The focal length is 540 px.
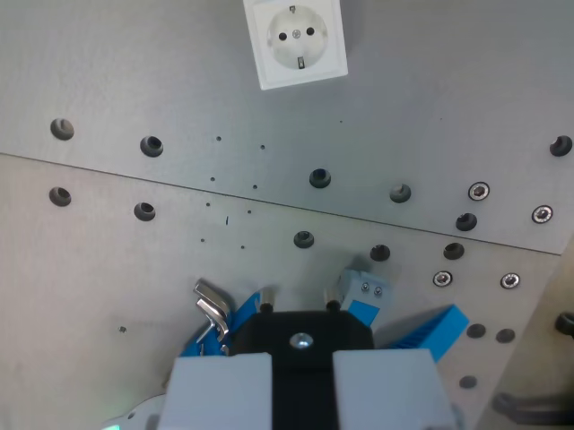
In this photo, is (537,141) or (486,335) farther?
(486,335)

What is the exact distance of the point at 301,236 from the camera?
19.02 inches

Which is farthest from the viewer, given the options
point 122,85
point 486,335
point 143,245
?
point 486,335

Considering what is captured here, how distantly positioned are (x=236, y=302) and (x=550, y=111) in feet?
1.039

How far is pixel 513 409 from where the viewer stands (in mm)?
1849

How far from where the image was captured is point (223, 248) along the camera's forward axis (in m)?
0.487

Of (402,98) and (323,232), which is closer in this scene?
(402,98)

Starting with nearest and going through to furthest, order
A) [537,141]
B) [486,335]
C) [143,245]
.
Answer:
[537,141]
[143,245]
[486,335]

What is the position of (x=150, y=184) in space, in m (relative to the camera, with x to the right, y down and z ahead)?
(-0.118, -0.029, 0.458)

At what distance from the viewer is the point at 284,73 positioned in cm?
36.6

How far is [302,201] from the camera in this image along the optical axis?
18.37 inches

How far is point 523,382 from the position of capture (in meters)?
1.796

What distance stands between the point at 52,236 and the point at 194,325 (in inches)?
6.01

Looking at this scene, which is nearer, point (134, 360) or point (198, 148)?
point (198, 148)

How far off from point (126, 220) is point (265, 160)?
0.134m

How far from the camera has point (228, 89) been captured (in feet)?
1.379

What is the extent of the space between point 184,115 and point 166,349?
24.3 centimetres

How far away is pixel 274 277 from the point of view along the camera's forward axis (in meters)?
0.503

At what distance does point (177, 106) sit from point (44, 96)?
0.334ft

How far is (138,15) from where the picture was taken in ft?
1.298

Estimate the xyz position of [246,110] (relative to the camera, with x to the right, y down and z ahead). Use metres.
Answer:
(-0.035, -0.086, 0.429)

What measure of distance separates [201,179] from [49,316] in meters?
0.210

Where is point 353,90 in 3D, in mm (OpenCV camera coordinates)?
(50, -101, 423)
